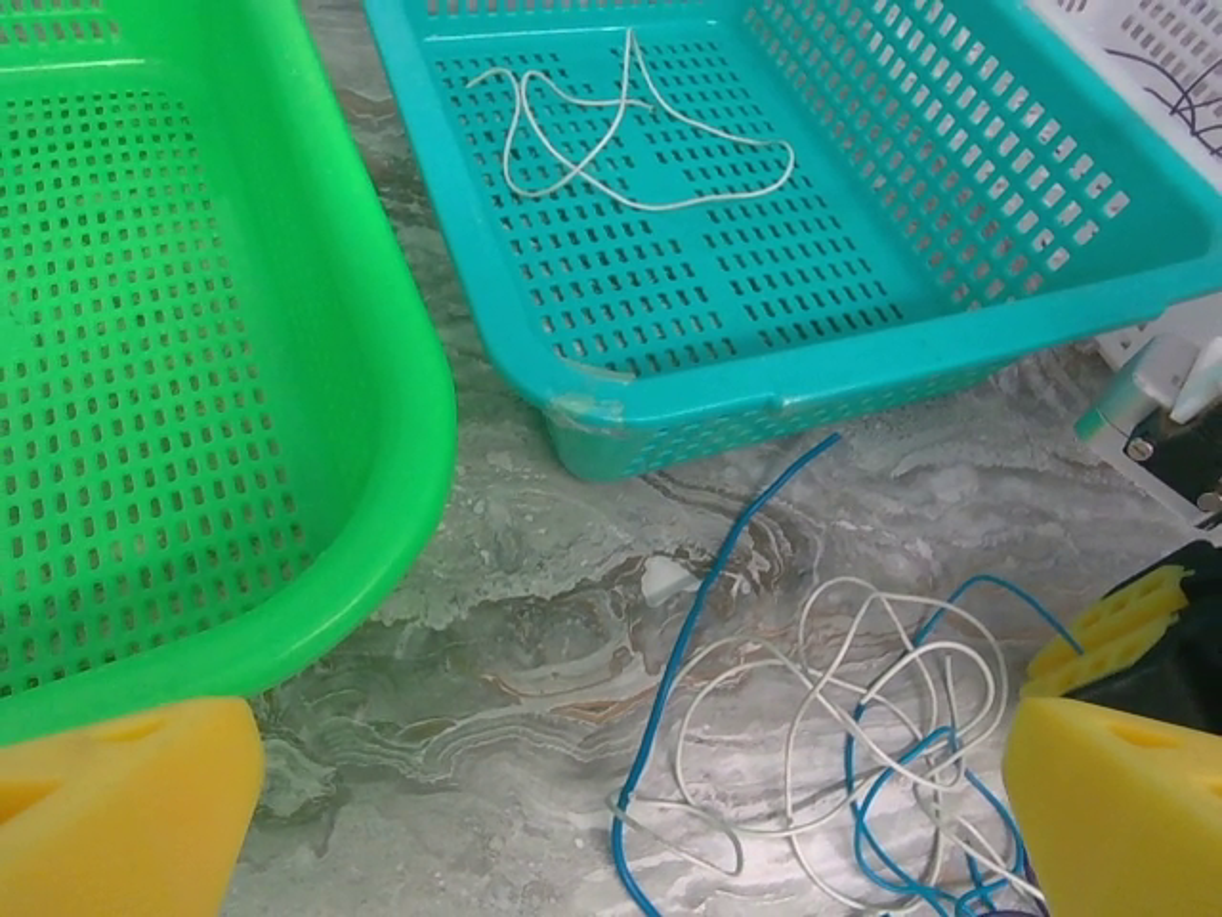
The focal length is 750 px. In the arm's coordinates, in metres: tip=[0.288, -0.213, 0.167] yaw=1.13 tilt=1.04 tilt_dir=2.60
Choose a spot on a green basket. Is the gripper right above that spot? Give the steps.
Green basket: at (226, 396)
Spot straight below the gripper: (545, 860)
Error right in the picture ≈ -0.126 m
Error up in the picture ≈ 0.145 m
Picture right, in the arm's axes = (cos(yaw), sin(yaw)) = (cos(1.13), sin(1.13)) = (0.427, 0.904)
Picture up, in the arm's axes = (-sin(yaw), cos(yaw)) = (-0.904, 0.427)
Move = error right × picture right + error up × picture up = -0.126 × (0.427, 0.904) + 0.145 × (-0.904, 0.427) = (-0.185, -0.052) m
Goal = tip + move = (0.288, -0.213) + (-0.185, -0.052) = (0.103, -0.265) m
Distance to move = √((-0.185)² + (-0.052)²) = 0.192 m
Lined up (within 0.02 m)? 0.192 ≥ 0.02, so no
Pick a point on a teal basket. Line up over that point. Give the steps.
Teal basket: at (982, 211)
Spot straight below the gripper: (545, 860)
Error right in the picture ≈ 0.171 m
Error up in the picture ≈ 0.251 m
Picture right, in the arm's axes = (cos(yaw), sin(yaw)) = (cos(1.13), sin(1.13)) = (0.427, 0.904)
Picture up, in the arm's axes = (-sin(yaw), cos(yaw)) = (-0.904, 0.427)
Move = error right × picture right + error up × picture up = 0.171 × (0.427, 0.904) + 0.251 × (-0.904, 0.427) = (-0.154, 0.262) m
Goal = tip + move = (0.288, -0.213) + (-0.154, 0.262) = (0.134, 0.049) m
Distance to move = √((-0.154)² + 0.262²) = 0.304 m
Lined up already (within 0.02 m)? 0.304 ≥ 0.02, so no
